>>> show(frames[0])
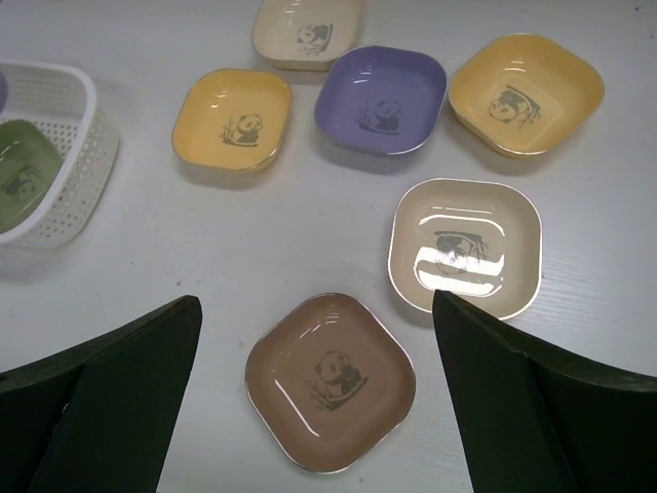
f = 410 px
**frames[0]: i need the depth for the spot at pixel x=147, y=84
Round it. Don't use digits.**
fifty-eight centimetres

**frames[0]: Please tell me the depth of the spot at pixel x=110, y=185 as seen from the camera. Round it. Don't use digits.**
fifty-three centimetres

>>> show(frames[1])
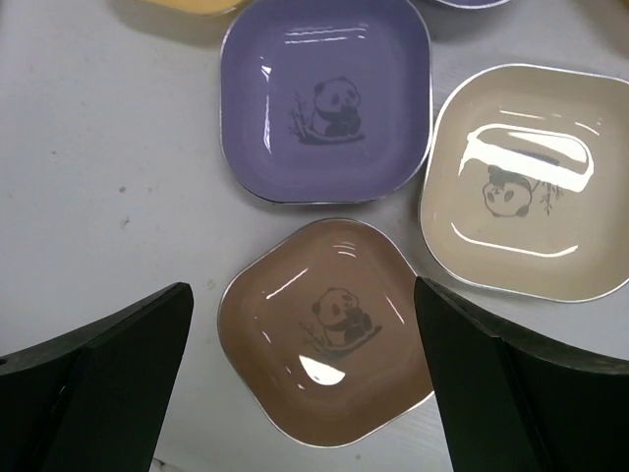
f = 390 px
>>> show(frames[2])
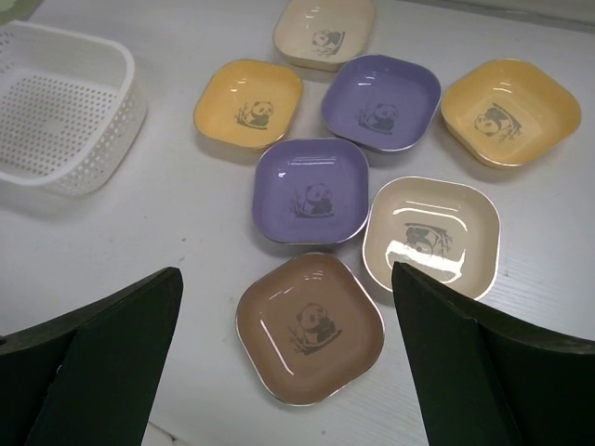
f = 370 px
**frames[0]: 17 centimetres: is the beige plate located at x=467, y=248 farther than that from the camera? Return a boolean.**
true

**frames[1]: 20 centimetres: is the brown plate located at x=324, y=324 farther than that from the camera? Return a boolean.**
true

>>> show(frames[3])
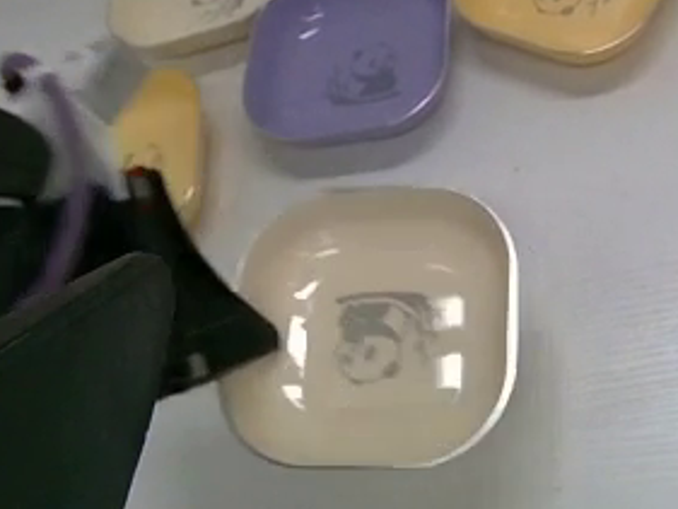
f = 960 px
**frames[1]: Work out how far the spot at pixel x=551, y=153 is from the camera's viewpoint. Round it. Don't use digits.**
twenty-seven centimetres

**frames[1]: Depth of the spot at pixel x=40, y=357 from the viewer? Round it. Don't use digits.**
eight centimetres

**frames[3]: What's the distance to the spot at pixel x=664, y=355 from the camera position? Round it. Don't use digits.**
fifty centimetres

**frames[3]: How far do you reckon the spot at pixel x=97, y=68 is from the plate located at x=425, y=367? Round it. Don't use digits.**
twenty-one centimetres

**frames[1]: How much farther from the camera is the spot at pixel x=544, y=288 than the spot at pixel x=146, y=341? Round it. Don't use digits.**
sixteen centimetres

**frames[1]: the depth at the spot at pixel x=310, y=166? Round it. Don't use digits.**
twenty-nine centimetres

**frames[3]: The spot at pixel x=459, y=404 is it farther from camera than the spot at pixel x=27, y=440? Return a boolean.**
true

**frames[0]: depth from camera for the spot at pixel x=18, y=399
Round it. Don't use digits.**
six centimetres

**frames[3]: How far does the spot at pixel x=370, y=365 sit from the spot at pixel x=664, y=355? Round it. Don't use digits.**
sixteen centimetres

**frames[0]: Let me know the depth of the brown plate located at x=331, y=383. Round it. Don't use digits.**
forty-one centimetres

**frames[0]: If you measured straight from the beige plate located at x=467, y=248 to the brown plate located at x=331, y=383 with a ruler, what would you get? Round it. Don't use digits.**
twenty centimetres

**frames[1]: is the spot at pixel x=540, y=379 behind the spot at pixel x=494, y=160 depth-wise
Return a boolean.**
false

